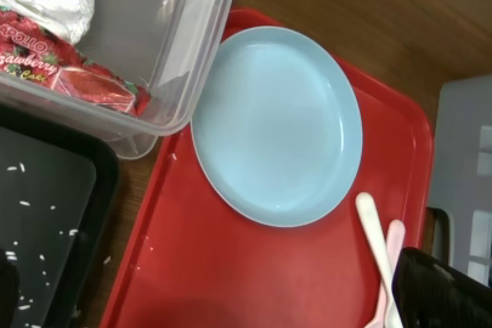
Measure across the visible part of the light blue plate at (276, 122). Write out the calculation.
True span ≈ 18.2 cm
Edges: (248, 217), (312, 41)
Apparent span = √((312 - 248)² + (217 - 41)²) = 187 px
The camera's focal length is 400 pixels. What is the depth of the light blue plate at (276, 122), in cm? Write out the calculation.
Depth = focal length · true span / apparent span = 400 · 18.2 / 187 = 38.9 cm
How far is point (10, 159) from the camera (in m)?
0.286
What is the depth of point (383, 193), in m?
0.422
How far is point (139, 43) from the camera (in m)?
0.339
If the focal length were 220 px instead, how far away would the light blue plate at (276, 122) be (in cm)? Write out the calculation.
Depth = focal length · true span / apparent span = 220 · 18.2 / 187 = 21.4 cm
